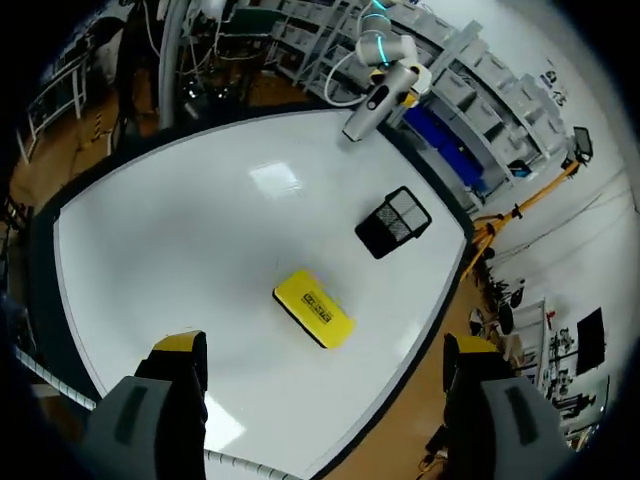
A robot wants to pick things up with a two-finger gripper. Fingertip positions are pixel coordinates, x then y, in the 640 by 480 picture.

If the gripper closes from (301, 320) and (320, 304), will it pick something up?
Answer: No

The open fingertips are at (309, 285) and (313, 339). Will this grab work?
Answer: No

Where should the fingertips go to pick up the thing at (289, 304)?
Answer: [[299, 344], [345, 307]]

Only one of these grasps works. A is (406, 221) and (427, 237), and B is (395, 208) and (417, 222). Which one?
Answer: A

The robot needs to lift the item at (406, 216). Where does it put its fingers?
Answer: [[376, 200], [412, 243]]

